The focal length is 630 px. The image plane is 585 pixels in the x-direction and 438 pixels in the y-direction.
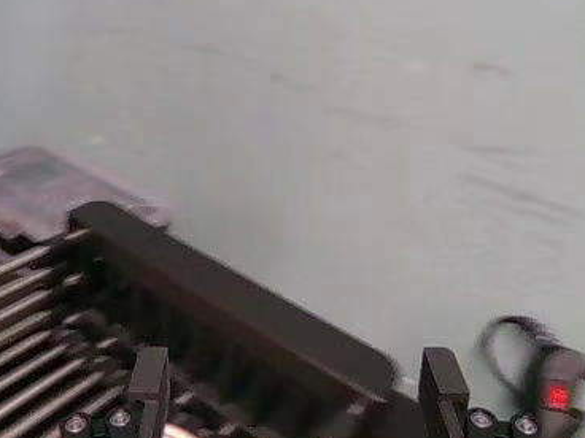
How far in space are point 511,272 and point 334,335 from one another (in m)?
0.107

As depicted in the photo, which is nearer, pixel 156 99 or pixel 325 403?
pixel 325 403

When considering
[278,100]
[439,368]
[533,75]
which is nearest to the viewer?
[439,368]

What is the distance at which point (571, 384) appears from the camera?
326 millimetres

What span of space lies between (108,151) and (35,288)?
16.3cm

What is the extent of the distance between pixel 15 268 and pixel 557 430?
0.975 feet

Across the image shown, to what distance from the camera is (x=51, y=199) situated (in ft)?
1.523

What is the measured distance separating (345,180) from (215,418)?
15.9cm

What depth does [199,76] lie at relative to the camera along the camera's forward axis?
0.422 meters

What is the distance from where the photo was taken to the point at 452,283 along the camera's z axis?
372 mm

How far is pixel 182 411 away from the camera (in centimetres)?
35.8

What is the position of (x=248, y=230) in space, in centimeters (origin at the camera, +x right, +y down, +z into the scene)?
(-3.1, 0.8, 44.6)

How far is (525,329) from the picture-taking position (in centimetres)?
35.0

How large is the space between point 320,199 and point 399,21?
0.405 feet

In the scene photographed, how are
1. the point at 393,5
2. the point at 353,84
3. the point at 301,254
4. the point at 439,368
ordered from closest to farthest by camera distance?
the point at 439,368, the point at 393,5, the point at 353,84, the point at 301,254

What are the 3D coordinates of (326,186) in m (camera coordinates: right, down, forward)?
(0.021, -0.021, 0.397)

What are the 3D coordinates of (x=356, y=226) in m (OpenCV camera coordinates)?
(0.040, 0.004, 0.395)

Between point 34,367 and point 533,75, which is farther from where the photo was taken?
point 34,367

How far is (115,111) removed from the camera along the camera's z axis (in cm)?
47.9

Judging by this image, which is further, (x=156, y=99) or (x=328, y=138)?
(x=156, y=99)

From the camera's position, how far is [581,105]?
0.985 feet

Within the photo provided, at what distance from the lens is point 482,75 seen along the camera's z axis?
1.051 feet

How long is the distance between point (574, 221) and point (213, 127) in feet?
0.772
